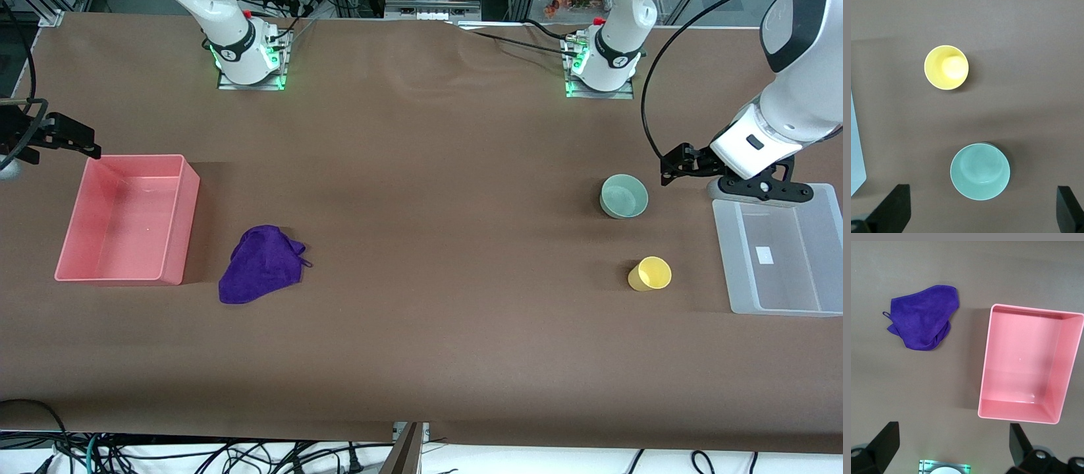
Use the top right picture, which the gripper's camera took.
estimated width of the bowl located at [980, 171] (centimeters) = 12.3
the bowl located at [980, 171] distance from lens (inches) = 21.4
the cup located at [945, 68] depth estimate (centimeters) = 50.4
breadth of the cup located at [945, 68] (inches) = 3.5
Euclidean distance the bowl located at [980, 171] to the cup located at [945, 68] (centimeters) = 23.6
